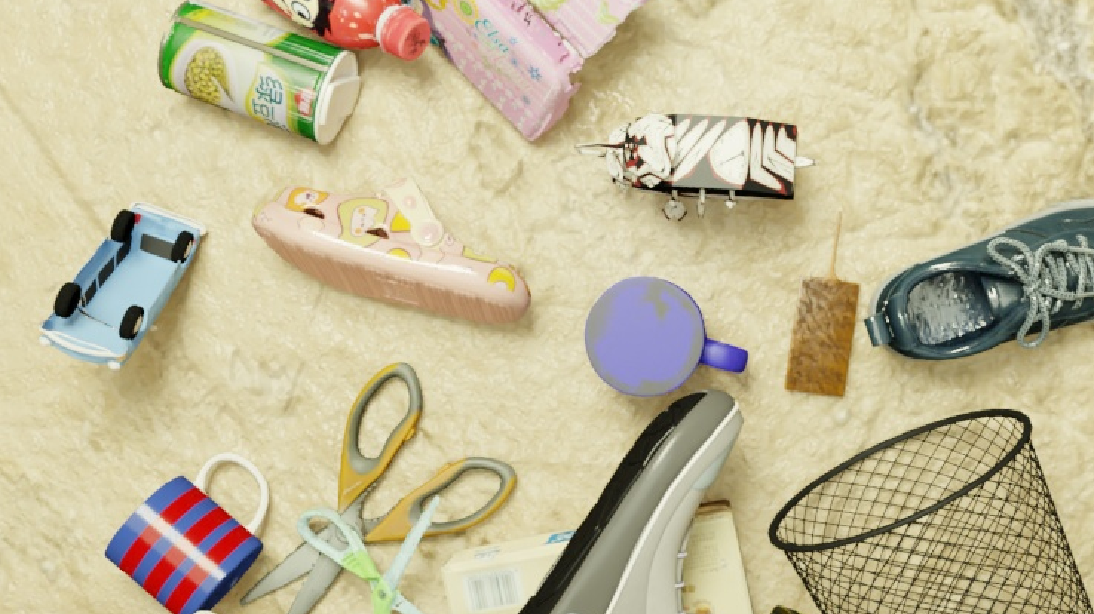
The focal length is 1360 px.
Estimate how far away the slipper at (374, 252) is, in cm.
94.4
